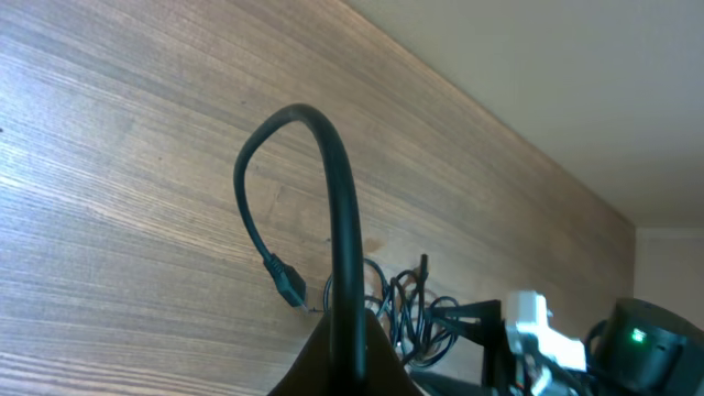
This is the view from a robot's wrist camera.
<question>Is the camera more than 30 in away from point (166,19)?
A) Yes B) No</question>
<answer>B</answer>
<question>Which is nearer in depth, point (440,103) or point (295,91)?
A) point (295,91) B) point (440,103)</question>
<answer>A</answer>
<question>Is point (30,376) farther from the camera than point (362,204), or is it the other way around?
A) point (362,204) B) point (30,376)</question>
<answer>A</answer>
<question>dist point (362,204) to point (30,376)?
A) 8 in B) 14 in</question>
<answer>B</answer>
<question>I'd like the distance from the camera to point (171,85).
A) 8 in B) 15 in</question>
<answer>B</answer>
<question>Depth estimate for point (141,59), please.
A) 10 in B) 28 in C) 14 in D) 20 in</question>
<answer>C</answer>
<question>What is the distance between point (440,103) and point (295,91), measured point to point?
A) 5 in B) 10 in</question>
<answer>B</answer>
